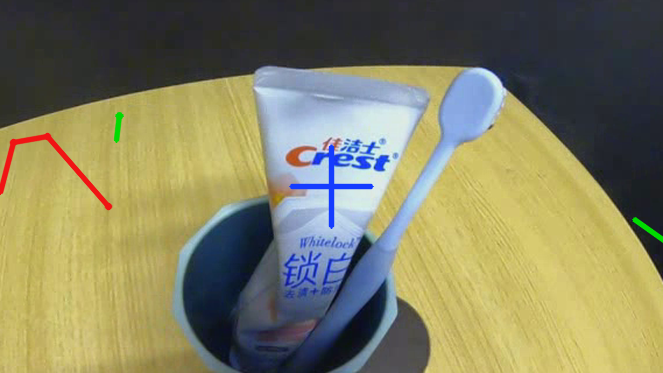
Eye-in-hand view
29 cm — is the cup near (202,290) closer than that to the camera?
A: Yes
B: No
A
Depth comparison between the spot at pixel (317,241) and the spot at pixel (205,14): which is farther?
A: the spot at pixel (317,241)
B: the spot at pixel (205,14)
B
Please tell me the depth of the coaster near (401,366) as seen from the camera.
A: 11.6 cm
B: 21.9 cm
B
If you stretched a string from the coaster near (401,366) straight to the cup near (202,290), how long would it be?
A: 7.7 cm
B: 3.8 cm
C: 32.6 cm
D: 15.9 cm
D
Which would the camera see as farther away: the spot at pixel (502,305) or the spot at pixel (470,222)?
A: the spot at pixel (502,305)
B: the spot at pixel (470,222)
B
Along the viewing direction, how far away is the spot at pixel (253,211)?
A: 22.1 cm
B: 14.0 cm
B
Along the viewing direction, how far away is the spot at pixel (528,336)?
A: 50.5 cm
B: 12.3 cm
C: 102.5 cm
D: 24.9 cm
D
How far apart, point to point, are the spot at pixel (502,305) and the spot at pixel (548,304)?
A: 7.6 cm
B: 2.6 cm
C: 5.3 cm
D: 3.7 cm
C
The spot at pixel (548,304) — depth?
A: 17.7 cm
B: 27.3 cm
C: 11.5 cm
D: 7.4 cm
B
